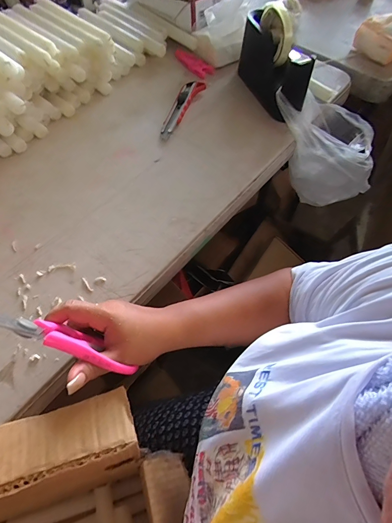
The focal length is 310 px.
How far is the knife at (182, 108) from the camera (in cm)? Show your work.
Edge pixels: (203, 81), (161, 139)
True size across the line of sight ≈ 13.3 cm
Size in the image = √((203 - 161)² + (139 - 81)²) = 72 px
Depth = focal length · true size / size in the image = 310 · 13.3 / 72 = 57.3 cm
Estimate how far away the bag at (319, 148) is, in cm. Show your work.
Edge pixels: (310, 90), (310, 205)
True size across the line of sight ≈ 21.9 cm
Size in the image = 205 - 90 = 115 px
Depth = focal length · true size / size in the image = 310 · 21.9 / 115 = 59.0 cm
